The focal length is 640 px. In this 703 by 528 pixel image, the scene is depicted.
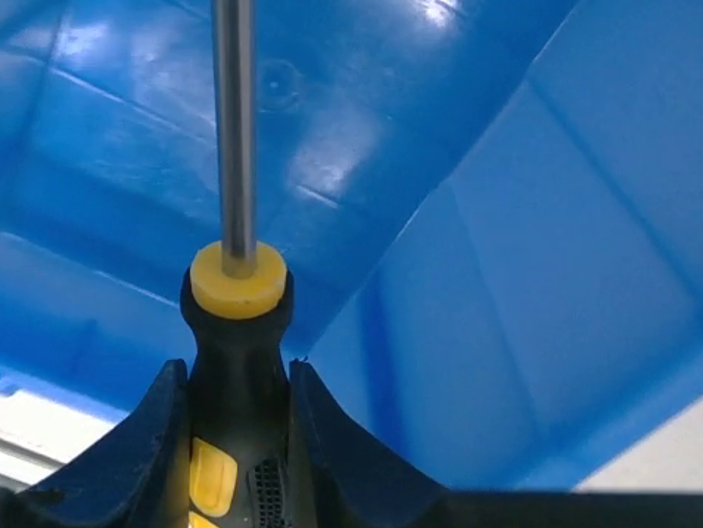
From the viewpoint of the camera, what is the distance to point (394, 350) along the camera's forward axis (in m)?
0.202

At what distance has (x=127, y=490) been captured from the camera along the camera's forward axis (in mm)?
71

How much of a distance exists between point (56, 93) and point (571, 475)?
0.173 meters

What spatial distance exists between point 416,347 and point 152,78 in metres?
0.113

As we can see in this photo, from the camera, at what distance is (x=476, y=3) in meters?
0.186

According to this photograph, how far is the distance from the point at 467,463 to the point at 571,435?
1.19 inches

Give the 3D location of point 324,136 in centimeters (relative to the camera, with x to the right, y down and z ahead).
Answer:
(-0.9, -4.0, 20.5)

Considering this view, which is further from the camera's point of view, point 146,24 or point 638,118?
point 146,24

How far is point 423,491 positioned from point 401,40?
0.480 feet

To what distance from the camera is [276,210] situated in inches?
8.63

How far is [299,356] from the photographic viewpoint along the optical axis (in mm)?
259

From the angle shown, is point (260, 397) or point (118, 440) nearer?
point (118, 440)

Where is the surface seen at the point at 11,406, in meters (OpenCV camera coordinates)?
(-0.157, 0.066, 0.271)

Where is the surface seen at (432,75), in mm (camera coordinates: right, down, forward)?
(23, -55, 197)

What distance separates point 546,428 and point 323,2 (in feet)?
0.413

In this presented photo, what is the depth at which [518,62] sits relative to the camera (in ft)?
0.641

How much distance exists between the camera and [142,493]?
7.1cm

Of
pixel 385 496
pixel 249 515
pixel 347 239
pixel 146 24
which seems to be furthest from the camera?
pixel 347 239

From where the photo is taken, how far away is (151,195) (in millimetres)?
210

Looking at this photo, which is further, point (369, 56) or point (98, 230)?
point (98, 230)

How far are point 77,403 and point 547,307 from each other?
142 mm

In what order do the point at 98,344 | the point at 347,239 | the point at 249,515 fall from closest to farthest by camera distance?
the point at 249,515, the point at 98,344, the point at 347,239

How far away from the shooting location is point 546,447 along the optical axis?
0.437 ft
